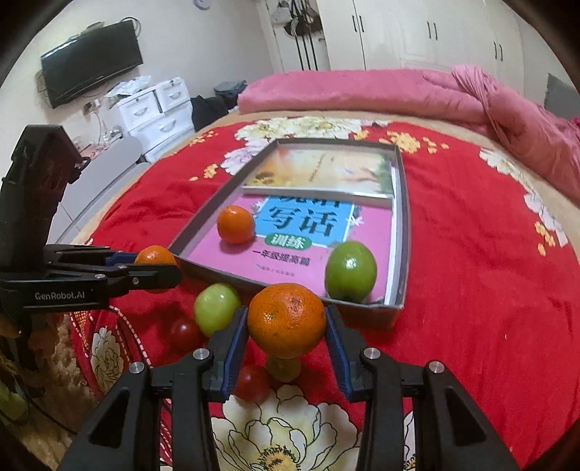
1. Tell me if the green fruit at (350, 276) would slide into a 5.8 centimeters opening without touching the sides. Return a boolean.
true
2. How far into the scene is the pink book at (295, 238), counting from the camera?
23.1 centimeters
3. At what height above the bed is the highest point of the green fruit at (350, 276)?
4.1 centimeters
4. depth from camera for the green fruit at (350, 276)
14.7 centimeters
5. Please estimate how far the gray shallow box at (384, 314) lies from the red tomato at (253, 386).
10.3 centimeters
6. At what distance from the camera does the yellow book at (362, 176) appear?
28.1 centimeters
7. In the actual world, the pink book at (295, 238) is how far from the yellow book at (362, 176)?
14.0 centimeters
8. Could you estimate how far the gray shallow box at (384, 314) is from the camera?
13.8 centimeters
